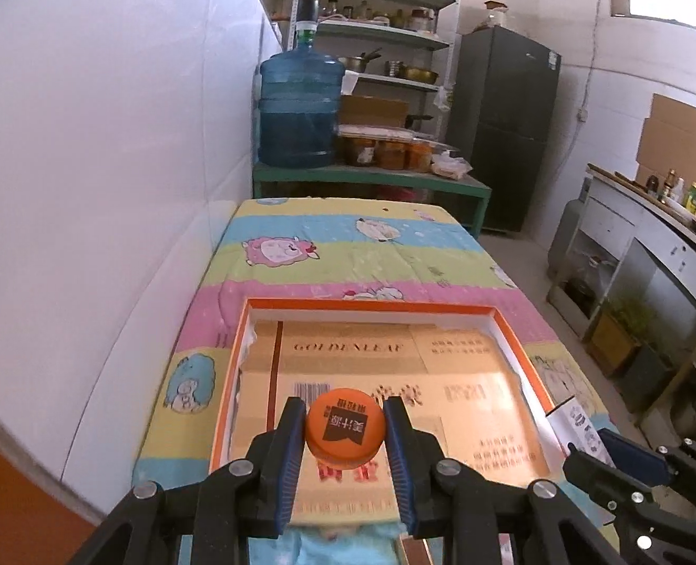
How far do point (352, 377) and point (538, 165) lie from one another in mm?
2297

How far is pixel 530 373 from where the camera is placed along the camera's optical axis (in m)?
0.291

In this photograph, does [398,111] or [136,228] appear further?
[398,111]

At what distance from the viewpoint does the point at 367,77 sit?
1730 mm

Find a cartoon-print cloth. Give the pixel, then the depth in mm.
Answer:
[350,250], 529 mm

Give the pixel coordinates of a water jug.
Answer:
[300,108]

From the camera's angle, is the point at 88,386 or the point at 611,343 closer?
the point at 88,386

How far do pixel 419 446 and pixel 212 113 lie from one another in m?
0.549

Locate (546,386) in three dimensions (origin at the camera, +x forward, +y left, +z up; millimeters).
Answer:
(310, -233, -114)

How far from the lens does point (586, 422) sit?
0.131m

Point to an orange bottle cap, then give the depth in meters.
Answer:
[345, 427], 0.105 meters

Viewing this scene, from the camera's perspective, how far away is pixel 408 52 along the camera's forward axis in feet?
6.075

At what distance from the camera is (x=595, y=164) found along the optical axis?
1.536 metres

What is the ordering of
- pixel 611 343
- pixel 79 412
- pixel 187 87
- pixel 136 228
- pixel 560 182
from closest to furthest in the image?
pixel 79 412, pixel 136 228, pixel 187 87, pixel 611 343, pixel 560 182

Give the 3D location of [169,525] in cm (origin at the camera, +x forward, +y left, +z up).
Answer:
(5.5, 4.6, -6.0)

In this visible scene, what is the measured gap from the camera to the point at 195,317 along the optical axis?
1.166ft

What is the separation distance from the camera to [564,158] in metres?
1.774

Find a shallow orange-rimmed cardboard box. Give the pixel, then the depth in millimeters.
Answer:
(510, 337), 335 millimeters

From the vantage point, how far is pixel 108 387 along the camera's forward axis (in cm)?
18.3

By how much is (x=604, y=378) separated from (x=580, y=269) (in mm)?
560

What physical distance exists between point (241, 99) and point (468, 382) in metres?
0.749
